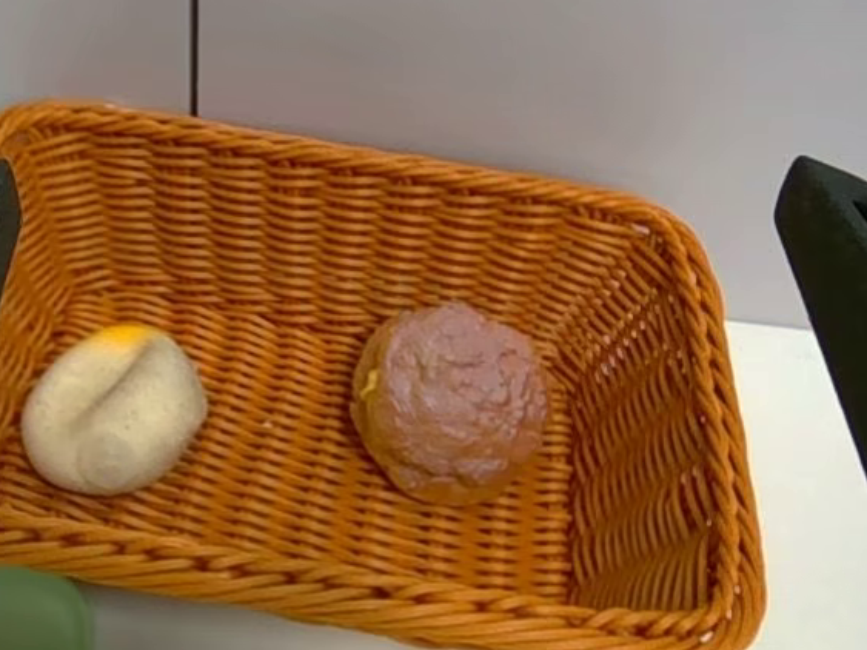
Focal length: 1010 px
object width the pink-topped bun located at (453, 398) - 72 mm
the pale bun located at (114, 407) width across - 68 mm
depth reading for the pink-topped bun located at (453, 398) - 356 mm
